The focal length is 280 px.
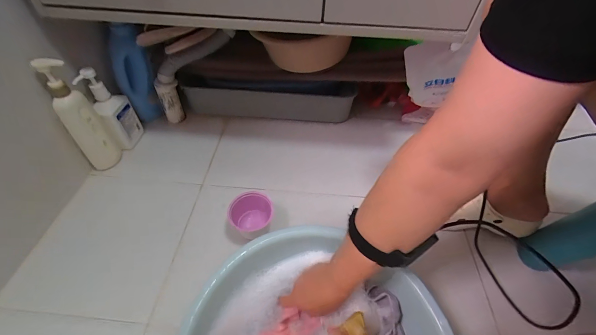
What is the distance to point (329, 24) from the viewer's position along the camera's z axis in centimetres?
46.7

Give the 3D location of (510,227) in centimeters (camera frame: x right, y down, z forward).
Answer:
(42.6, 12.0, 55.4)

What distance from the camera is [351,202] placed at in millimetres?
632

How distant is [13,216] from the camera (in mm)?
544

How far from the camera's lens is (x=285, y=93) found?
752 mm

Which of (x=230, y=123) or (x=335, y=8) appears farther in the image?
(x=230, y=123)

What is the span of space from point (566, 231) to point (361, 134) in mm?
464

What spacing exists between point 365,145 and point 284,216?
0.296 meters

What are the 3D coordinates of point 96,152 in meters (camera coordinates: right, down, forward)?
(-0.461, -0.035, 0.630)

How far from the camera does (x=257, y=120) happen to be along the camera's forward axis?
0.820 meters

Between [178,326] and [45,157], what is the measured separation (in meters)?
0.467

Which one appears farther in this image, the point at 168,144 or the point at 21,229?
the point at 168,144

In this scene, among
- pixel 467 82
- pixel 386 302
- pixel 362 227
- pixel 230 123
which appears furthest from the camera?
pixel 230 123

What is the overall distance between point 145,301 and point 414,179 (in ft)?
1.788

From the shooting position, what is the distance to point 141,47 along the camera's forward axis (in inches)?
27.86

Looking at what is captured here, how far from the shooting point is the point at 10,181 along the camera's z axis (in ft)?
1.846

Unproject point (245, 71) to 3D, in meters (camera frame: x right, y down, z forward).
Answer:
(-0.139, -0.256, 0.734)

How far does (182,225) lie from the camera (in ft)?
2.006

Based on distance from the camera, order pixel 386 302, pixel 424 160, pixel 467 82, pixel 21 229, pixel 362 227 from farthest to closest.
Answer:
pixel 21 229 → pixel 386 302 → pixel 362 227 → pixel 424 160 → pixel 467 82

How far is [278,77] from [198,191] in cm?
35.7

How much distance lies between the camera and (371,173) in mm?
670

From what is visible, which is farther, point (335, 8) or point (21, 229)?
point (21, 229)

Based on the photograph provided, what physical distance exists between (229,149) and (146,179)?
0.208 metres
